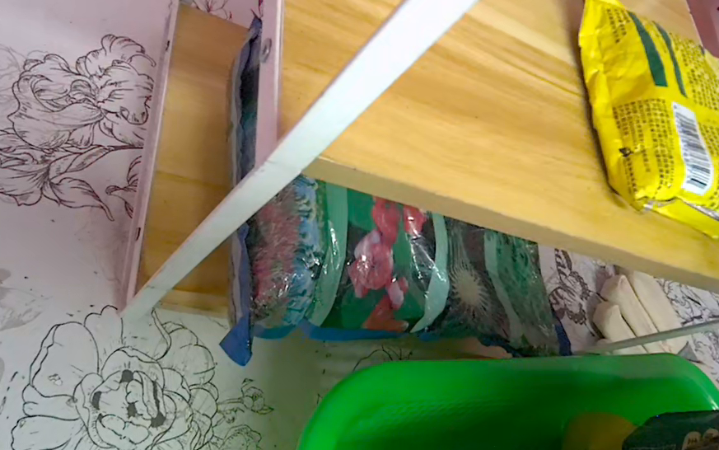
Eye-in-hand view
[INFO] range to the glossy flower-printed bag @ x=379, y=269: 296 millimeters
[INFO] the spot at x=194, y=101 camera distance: 342 millimeters
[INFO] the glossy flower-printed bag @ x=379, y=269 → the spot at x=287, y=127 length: 152 millimeters
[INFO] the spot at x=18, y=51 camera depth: 324 millimeters
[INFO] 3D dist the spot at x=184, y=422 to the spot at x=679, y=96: 293 millimeters
